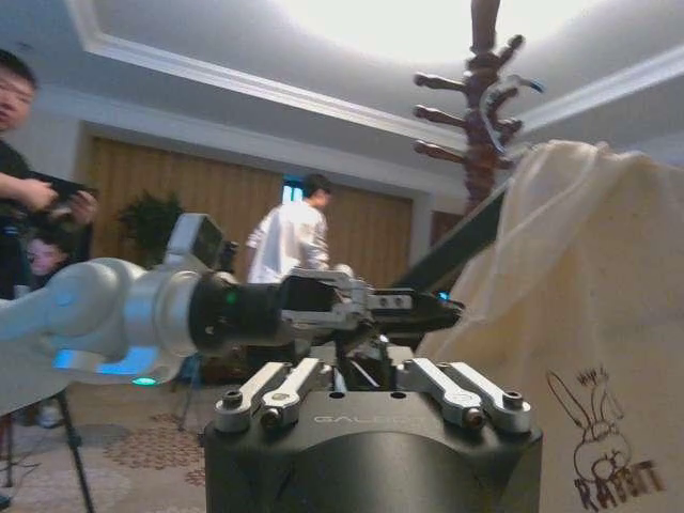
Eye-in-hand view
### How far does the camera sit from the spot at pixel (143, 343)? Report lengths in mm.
approx. 324mm

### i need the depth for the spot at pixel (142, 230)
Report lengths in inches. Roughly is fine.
approx. 152in

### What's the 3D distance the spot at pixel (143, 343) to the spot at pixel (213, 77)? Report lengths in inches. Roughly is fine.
approx. 127in

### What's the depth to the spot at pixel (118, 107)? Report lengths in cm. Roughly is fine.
approx. 362cm

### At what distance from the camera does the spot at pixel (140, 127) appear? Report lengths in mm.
approx. 3716mm

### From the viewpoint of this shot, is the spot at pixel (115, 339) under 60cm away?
yep

